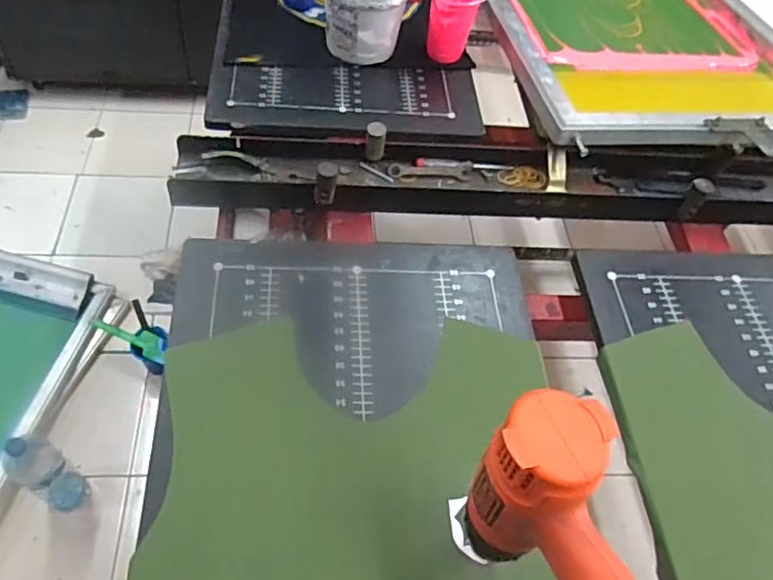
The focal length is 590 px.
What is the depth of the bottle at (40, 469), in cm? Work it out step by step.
Edges: (4, 442), (87, 499)
Physical size ≈ 19.8 cm
Apparent size = √((87 - 4)² + (499 - 442)²) = 101 px
Depth = focal length · physical size / apparent size = 590 · 19.8 / 101 = 115.7 cm
